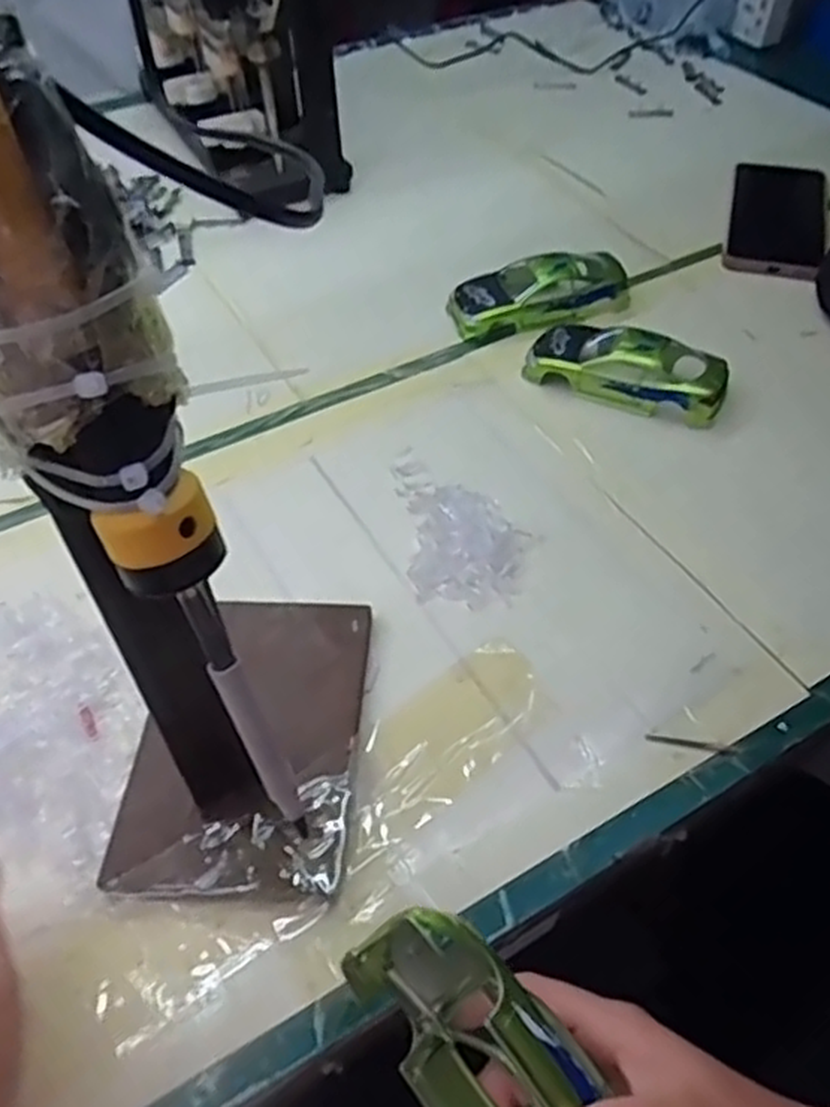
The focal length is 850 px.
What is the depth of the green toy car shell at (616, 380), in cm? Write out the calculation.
Edge pixels: (534, 342), (725, 398)
True size ≈ 13.2 cm
Size in pixels = √((725 − 534)² + (398 − 342)²) = 199 px
Depth = focal length × true size ÷ size in pixels = 850 × 13.2 ÷ 199 = 56.4 cm
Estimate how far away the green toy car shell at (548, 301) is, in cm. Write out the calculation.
Edge pixels: (448, 312), (625, 272)
True size ≈ 13.2 cm
Size in pixels = √((625 − 448)² + (312 − 272)²) = 181 px
Depth = focal length × true size ÷ size in pixels = 850 × 13.2 ÷ 181 = 62.0 cm
